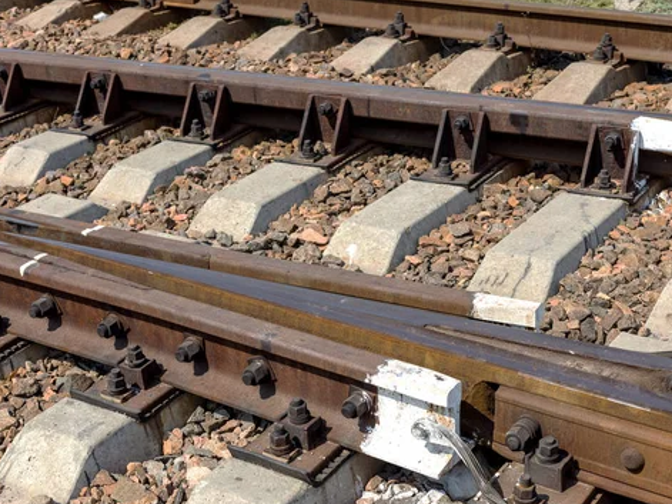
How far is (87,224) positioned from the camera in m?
5.60

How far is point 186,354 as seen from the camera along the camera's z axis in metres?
4.34

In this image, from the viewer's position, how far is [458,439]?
3.72 metres

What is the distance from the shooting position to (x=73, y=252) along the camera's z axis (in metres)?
5.20

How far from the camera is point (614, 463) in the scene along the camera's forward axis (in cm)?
354

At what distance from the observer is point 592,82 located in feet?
24.4

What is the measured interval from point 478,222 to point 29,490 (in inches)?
105

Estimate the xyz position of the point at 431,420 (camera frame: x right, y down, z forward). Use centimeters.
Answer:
(30, 53, 378)

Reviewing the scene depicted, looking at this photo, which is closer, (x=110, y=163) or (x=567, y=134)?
(x=567, y=134)

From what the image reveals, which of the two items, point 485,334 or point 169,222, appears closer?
point 485,334

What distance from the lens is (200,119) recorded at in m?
7.40

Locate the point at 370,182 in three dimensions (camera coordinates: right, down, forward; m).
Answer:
(0.19, -0.38, 6.50)

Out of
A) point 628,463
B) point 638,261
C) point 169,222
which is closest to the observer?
point 628,463

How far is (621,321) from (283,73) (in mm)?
4444

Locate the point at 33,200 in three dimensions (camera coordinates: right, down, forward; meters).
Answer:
(-1.68, -0.29, 6.67)

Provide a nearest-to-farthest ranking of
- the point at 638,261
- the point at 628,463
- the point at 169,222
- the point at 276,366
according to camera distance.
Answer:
the point at 628,463
the point at 276,366
the point at 638,261
the point at 169,222

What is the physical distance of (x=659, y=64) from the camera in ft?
26.5

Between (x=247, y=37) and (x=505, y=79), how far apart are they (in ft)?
8.54

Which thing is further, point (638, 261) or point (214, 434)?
point (638, 261)

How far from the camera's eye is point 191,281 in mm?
4716

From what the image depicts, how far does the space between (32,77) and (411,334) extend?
4887 millimetres

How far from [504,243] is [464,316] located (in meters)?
0.97

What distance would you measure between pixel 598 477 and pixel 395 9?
6007mm
